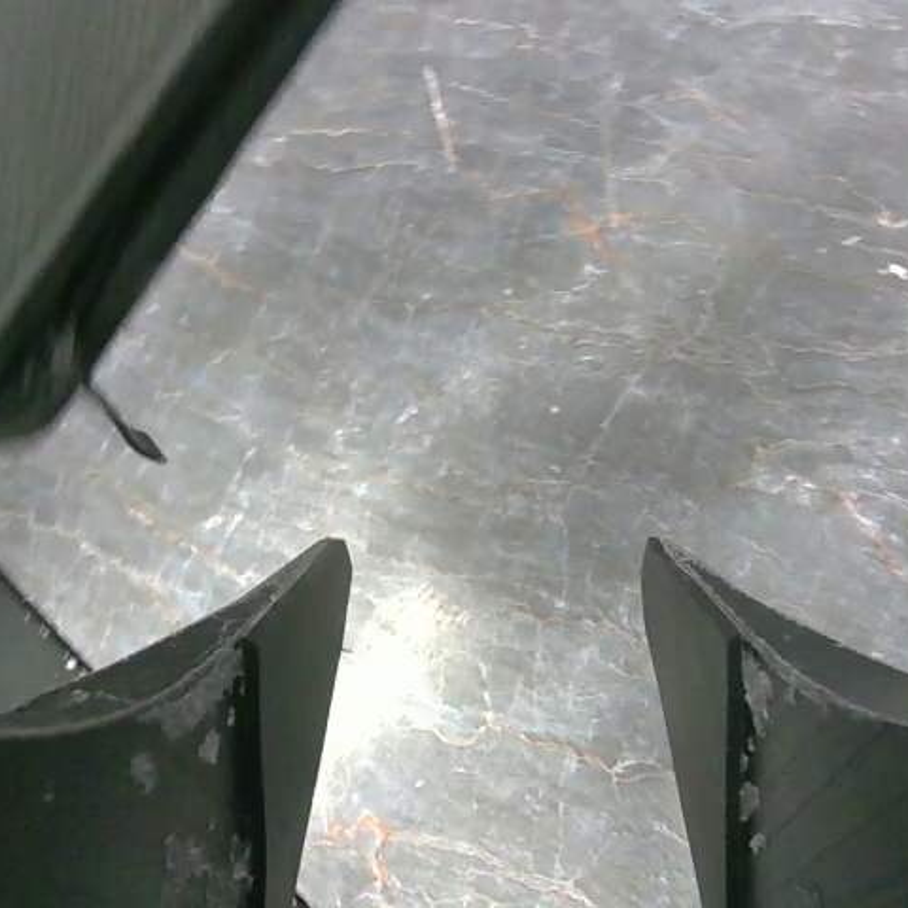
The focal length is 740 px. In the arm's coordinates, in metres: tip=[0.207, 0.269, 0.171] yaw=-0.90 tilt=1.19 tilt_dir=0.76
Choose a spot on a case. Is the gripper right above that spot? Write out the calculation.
Case: at (76, 207)
Spot straight below the gripper: (580, 629)
Gap right in the image ≈ -0.042 m
Gap up in the image ≈ 0.037 m
Image right, in the arm's axes = (cos(yaw), sin(yaw)) = (cos(-0.90), sin(-0.90)) = (0.622, -0.783)
Image up, in the arm's axes = (-sin(yaw), cos(yaw)) = (0.783, 0.622)
Move = gap right × image right + gap up × image up = -0.042 × (0.622, -0.783) + 0.037 × (0.783, 0.622) = (0.003, 0.056) m
New position = tip + move = (0.207, 0.269) + (0.003, 0.056) = (0.210, 0.325) m
Distance to move = √(0.003² + 0.056²) = 0.056 m
Lined up (within 0.02 m)? 0.056 ≥ 0.02, so no
